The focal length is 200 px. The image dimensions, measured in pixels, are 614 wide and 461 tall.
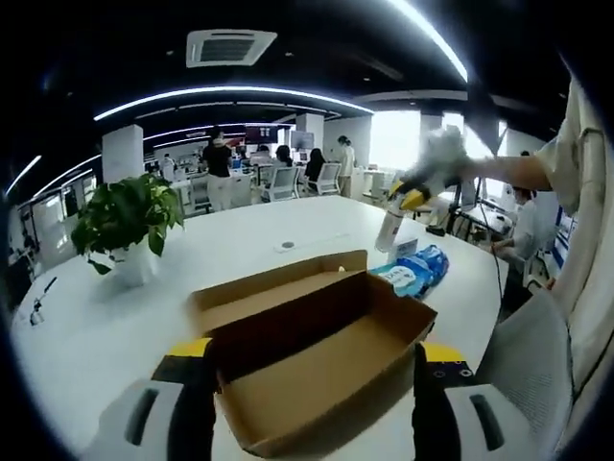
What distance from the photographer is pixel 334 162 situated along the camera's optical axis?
10.234 ft

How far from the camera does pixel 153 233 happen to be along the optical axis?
0.349 metres

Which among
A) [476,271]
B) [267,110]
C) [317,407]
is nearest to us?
[317,407]

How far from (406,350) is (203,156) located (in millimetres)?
2846

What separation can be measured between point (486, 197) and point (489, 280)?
1504 mm

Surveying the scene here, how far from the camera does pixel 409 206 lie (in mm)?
328

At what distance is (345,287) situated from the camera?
336 millimetres

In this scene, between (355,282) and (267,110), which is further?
(267,110)

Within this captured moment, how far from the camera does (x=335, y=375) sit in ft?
0.838

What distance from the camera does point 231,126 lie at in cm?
502.2

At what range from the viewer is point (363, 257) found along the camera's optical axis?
0.370m

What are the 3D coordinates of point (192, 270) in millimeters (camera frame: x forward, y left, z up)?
(489, 347, -55)

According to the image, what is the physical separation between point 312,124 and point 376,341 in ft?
20.055

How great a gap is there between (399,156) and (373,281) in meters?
4.842

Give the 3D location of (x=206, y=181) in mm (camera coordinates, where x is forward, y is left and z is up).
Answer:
(2498, 1586, 990)

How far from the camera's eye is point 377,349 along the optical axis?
0.298m

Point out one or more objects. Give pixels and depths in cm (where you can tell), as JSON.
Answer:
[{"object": "open brown cardboard shoe box", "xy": [288, 321], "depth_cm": 28.4}, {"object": "white table", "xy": [230, 260], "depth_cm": 54.6}, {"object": "potted green plant", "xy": [125, 216]}, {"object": "grey office chair", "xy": [523, 336]}, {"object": "blue soft wipes pack", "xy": [414, 271], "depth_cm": 44.6}]

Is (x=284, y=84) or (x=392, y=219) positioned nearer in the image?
(x=392, y=219)
